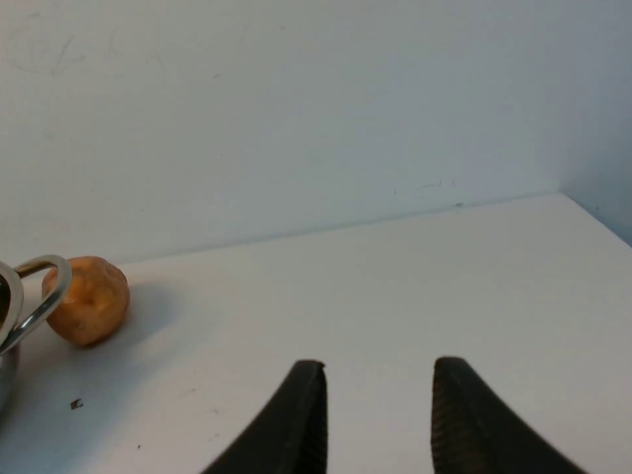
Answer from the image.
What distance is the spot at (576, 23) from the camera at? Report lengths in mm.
Approximately 508 mm.

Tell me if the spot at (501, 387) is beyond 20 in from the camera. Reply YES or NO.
NO.

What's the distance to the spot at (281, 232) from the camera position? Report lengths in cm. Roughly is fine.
Approximately 59 cm.

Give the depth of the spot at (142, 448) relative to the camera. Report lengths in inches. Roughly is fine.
Approximately 14 in.

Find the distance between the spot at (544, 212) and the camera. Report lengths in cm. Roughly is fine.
Approximately 54 cm.

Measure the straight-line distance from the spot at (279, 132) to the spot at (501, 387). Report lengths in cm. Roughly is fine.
Approximately 30 cm.

